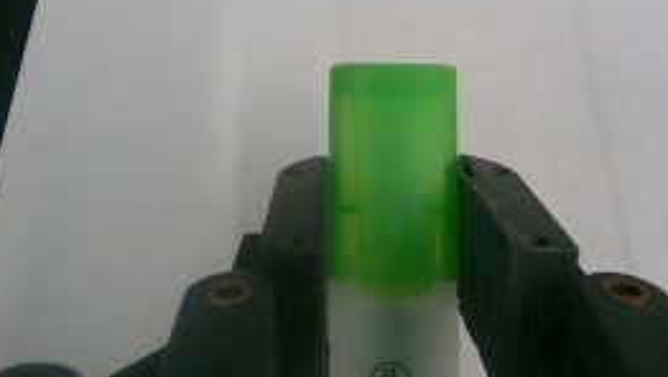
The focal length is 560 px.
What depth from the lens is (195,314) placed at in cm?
6.7

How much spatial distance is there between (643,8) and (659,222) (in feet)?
0.304

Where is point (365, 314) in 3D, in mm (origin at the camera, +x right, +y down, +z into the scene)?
(5, 21, 94)

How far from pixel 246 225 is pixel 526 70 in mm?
118

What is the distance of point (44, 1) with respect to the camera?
0.198m

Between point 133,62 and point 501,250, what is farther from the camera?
point 133,62

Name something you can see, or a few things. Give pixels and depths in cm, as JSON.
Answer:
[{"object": "highlighter", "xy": [391, 161], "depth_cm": 9.5}]

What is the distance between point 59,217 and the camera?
0.566ft

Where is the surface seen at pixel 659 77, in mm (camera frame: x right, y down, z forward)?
(125, -43, 208)

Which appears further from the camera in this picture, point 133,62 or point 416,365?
point 133,62

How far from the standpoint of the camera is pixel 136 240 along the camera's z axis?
0.172 metres

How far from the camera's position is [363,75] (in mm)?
96

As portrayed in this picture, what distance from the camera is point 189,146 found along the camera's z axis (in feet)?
0.604

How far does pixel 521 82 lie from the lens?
203 mm

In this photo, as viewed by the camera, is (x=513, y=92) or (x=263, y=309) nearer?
(x=263, y=309)

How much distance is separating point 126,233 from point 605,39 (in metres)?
0.189

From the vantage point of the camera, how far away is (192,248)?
0.564 feet

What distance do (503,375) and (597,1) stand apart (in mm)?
191
